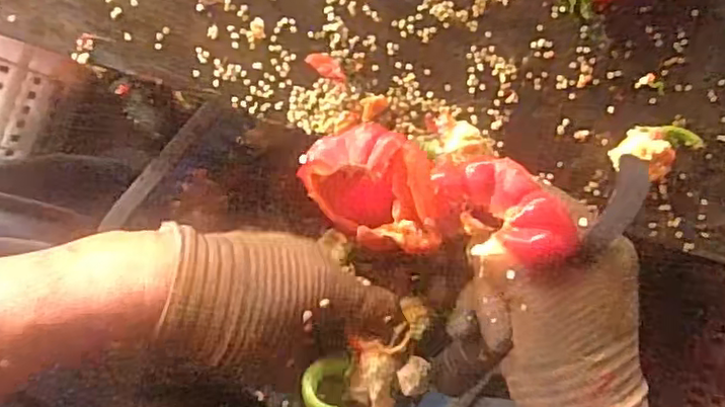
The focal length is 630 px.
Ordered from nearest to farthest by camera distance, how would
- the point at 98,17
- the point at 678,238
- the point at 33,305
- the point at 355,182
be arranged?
the point at 33,305 < the point at 355,182 < the point at 98,17 < the point at 678,238

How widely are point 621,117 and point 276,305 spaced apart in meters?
0.326

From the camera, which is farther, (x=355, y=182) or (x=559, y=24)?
(x=559, y=24)

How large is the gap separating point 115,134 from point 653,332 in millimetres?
755

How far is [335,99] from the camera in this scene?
1.523 ft

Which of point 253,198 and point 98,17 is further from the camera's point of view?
point 253,198

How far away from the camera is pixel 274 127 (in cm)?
46.3

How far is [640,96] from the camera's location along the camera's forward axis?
49.3 cm

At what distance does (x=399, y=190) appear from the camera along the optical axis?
1.181ft

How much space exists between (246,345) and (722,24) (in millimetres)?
441

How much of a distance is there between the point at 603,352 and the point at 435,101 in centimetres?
24.0

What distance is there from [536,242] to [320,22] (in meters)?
0.253

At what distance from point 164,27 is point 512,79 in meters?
0.261

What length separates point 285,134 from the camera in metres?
0.465

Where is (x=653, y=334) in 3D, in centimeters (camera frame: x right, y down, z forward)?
(40.5, 18.2, 87.3)

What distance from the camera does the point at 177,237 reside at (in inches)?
12.61

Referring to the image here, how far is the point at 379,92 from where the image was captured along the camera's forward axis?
0.469 meters

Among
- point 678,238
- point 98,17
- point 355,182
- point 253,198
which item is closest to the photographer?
point 355,182

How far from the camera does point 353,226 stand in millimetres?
359

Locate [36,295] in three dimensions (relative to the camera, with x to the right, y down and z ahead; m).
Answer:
(-0.148, 0.042, 0.286)

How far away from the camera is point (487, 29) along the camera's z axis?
477mm

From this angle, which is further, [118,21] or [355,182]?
[118,21]

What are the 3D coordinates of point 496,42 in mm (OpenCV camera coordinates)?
(102, -123, 478)
